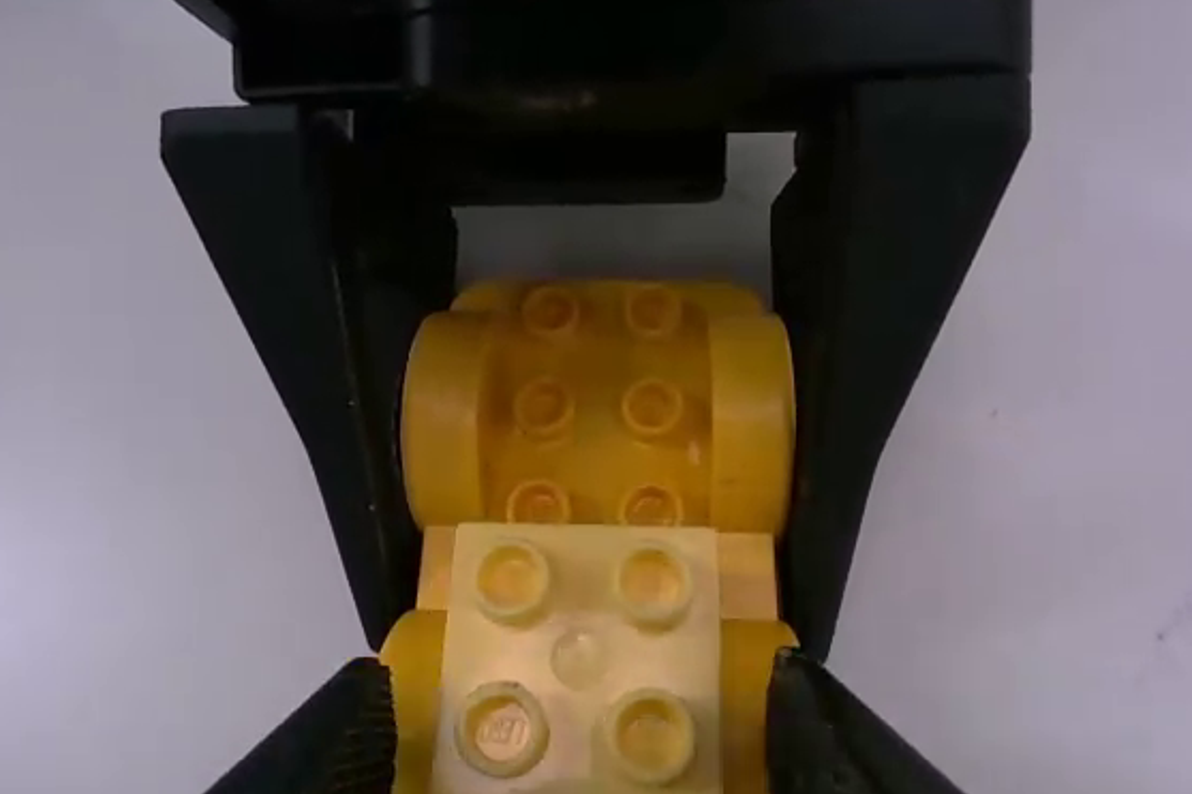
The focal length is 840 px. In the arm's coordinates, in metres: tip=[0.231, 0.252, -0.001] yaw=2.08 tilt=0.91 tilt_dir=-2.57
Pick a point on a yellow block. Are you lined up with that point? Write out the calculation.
Yellow block: at (561, 403)
Where the gripper would land if lowered vertically: (578, 700)
Gap right in the picture: about -0.002 m
Gap up in the picture: about 0.035 m
Picture right, in the arm's axes = (cos(yaw), sin(yaw)) = (cos(2.08), sin(2.08)) = (-0.487, 0.873)
Picture up, in the arm's axes = (-sin(yaw), cos(yaw)) = (-0.873, -0.487)
Move = gap right * picture right + gap up * picture up = -0.002 * (-0.487, 0.873) + 0.035 * (-0.873, -0.487) = (-0.030, -0.019) m
Goal = tip + move = (0.231, 0.252) + (-0.030, -0.019) = (0.201, 0.233) m
Length of the move = sqrt((-0.030)^2 + (-0.019)^2) = 0.036 m
Lined up (within 0.02 m)? 0.036 >= 0.02, so no
